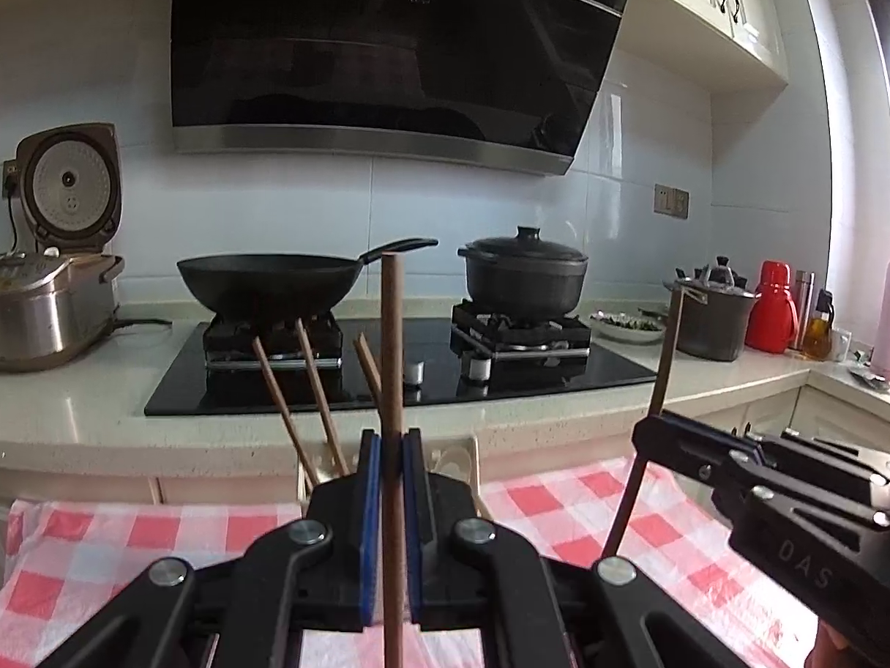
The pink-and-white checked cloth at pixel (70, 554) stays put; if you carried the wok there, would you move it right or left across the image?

Left

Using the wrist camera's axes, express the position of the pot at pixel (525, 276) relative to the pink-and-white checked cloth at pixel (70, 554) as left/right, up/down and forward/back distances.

56.6cm right, then 32.9cm up, then 38.8cm forward

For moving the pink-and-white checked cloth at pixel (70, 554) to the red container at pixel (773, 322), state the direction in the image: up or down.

Up

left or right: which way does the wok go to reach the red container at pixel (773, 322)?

Right

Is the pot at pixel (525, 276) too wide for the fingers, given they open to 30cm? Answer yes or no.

No

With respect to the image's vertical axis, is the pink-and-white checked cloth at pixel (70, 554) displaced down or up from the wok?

Down

